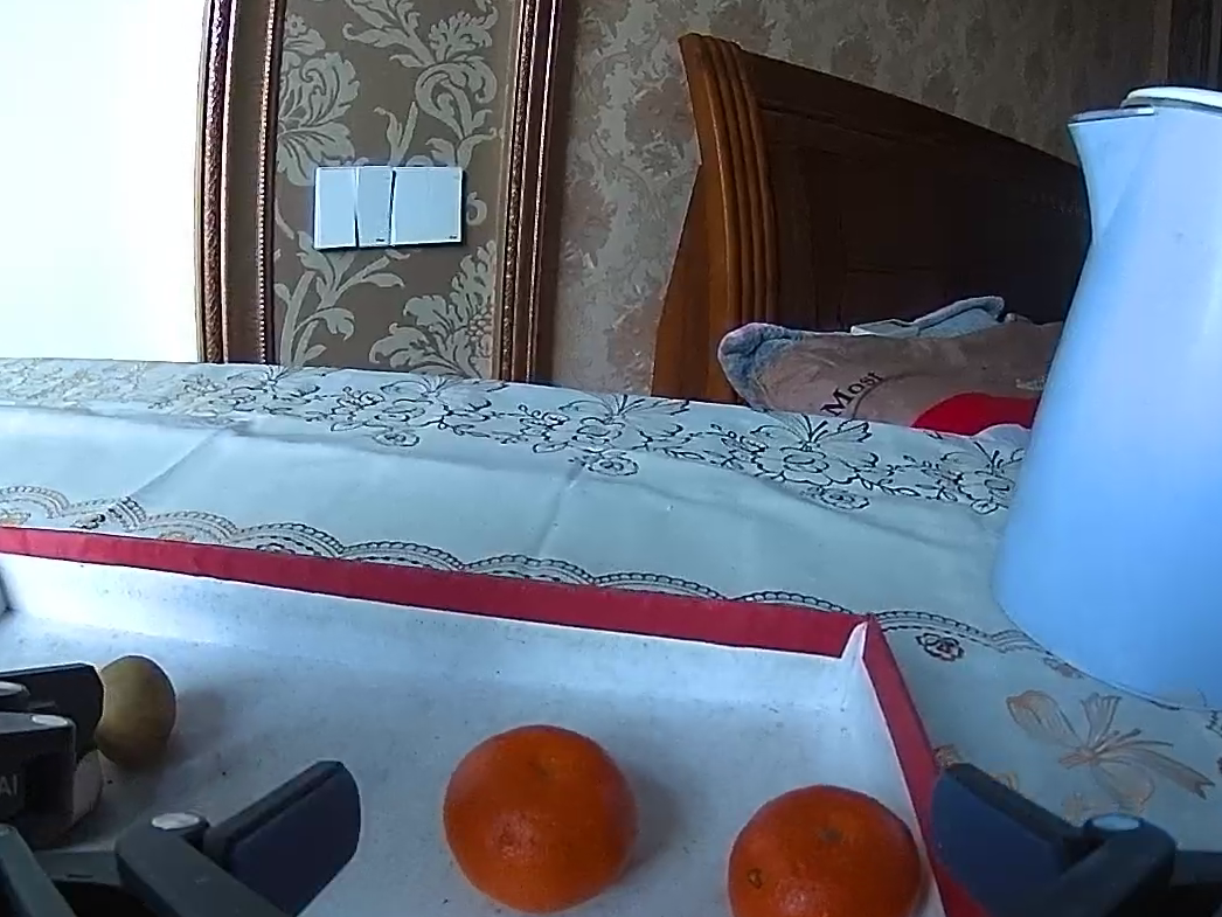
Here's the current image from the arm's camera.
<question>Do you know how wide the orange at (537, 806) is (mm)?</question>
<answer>41mm</answer>
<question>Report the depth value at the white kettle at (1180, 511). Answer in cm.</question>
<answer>27.8cm</answer>
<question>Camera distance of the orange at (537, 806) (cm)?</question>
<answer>17.6cm</answer>
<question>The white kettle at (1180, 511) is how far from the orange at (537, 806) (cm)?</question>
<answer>25.2cm</answer>
